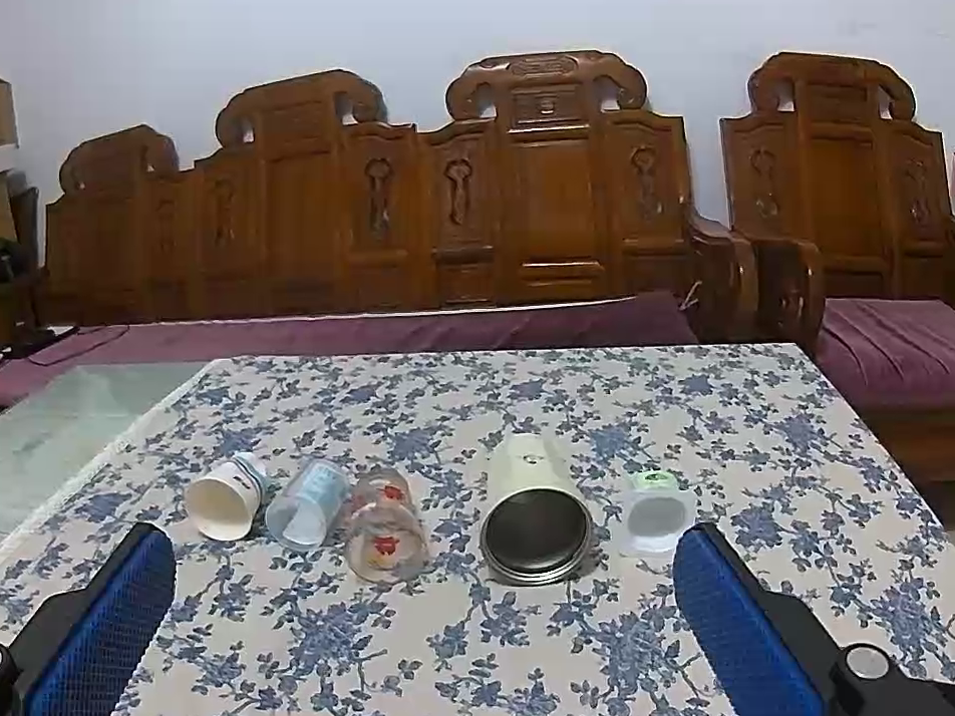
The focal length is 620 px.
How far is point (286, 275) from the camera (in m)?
1.736
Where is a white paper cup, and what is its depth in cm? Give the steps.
Location: (224, 499)
Edges: (209, 471), (251, 527)
Span in the image = sqrt((251 - 209)^2 + (527 - 471)^2) = 70 px
Real span ≈ 6.6 cm
Distance from the camera = focal length * real span / span in the image = 620 * 6.6 / 70 = 58.5 cm
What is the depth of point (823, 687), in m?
0.063
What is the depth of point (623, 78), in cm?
140.9
